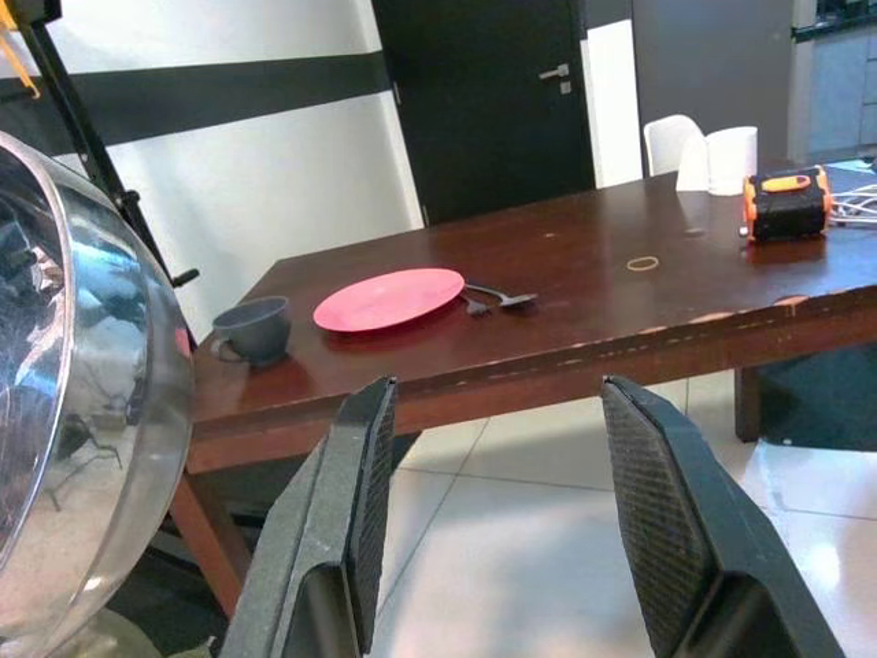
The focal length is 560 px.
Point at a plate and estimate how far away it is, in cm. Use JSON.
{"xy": [393, 298], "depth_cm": 78.7}
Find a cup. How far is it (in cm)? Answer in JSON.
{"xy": [251, 329], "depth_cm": 63.7}
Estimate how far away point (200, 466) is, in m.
0.599
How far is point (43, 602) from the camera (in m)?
0.127
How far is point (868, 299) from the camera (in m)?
0.511
